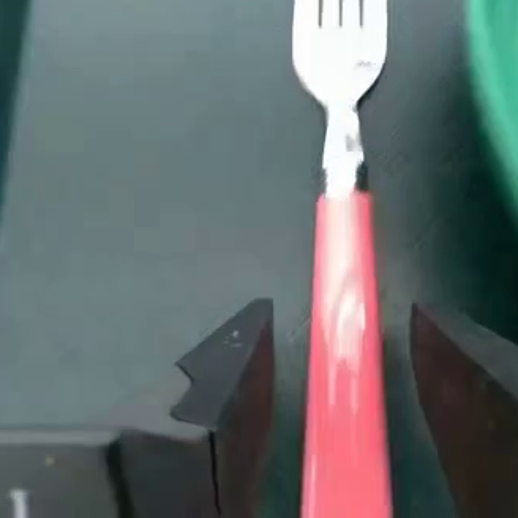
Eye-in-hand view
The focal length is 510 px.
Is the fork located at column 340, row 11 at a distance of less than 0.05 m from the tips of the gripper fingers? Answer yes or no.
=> No
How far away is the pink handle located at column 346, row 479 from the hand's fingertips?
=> ~3.0 cm
